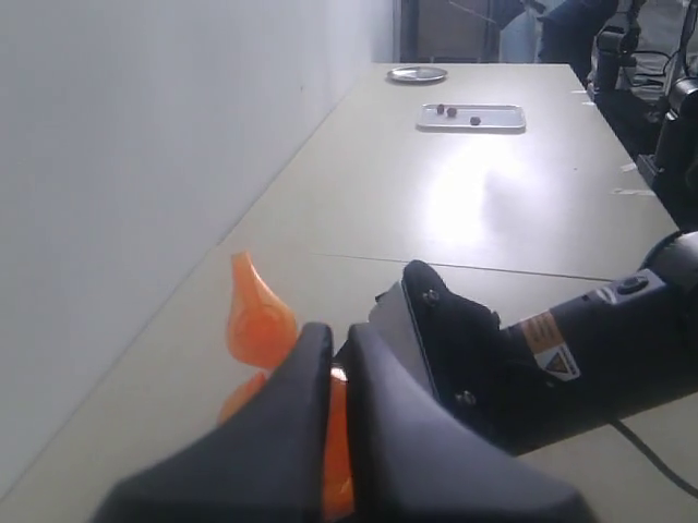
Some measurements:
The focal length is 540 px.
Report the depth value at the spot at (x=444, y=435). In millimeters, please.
73 millimeters
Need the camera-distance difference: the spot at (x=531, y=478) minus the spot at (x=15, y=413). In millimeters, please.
-402 millimeters
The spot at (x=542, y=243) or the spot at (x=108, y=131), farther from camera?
the spot at (x=542, y=243)
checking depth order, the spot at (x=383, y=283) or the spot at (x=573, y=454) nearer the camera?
the spot at (x=573, y=454)
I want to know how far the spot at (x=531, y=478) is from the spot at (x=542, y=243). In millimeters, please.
767 millimeters
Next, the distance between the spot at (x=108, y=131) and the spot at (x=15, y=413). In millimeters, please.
272 millimeters
